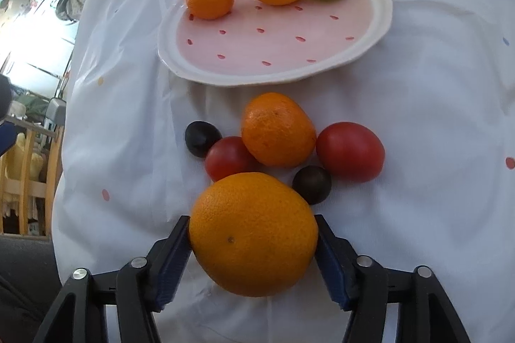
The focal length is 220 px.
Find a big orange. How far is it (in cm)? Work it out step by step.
Pixel: (277, 131)
Endpoints: (250, 101), (302, 162)
Size in pixels = sqrt((302 - 250)^2 + (162 - 101)^2) = 80 px
True size: about 4.2 cm
Distance = focal length * true size / size in pixels = 220 * 4.2 / 80 = 11.6 cm
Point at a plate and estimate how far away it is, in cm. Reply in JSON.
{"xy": [261, 43], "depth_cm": 15.5}
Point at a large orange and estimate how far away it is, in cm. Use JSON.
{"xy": [253, 232], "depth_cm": 8.5}
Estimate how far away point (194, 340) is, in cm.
10.4
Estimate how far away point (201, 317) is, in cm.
11.0
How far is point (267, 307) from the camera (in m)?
0.105
